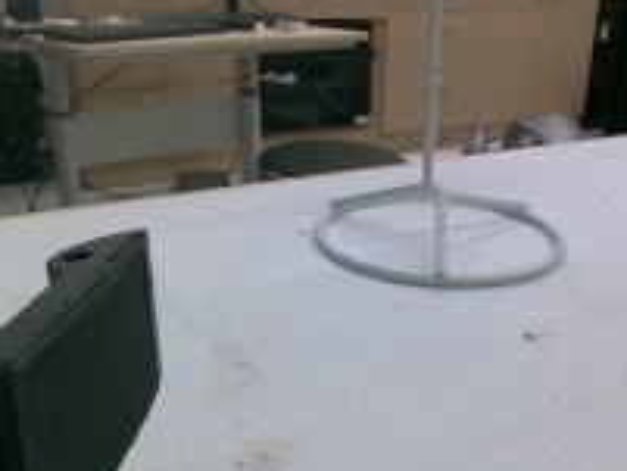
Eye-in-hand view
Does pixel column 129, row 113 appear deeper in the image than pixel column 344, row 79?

no

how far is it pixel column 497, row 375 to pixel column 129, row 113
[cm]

~182.2 centimetres

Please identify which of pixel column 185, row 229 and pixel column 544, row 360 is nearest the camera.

pixel column 544, row 360

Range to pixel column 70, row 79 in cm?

~253.5 centimetres

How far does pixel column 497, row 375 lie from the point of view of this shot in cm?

~24.6 centimetres

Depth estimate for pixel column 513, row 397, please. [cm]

~23.3 centimetres

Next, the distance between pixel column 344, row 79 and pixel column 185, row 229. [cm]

~272.6 centimetres

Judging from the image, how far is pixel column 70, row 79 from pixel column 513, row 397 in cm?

~257.0 centimetres

